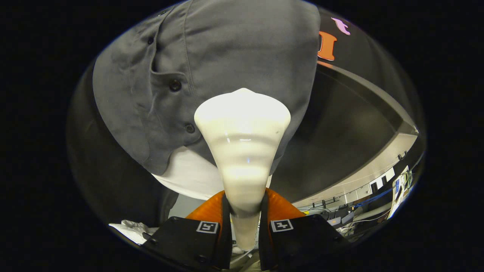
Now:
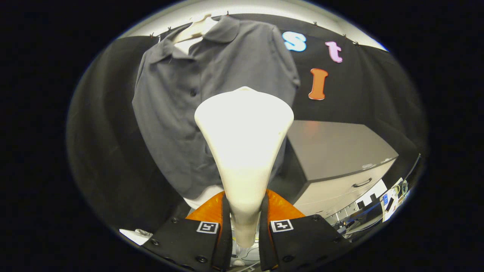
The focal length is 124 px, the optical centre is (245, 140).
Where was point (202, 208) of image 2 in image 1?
on the gripper
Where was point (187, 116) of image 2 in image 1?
hidden
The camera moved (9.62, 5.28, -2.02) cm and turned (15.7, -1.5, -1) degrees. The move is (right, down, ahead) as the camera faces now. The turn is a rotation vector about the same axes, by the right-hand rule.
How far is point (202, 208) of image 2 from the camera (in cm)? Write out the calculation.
In image 1: it moves with the camera, so can't triangulate
Depth ≈ 8.4 cm
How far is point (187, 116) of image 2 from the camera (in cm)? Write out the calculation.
In image 1: hidden, so can't triangulate
Depth ≈ 27.5 cm
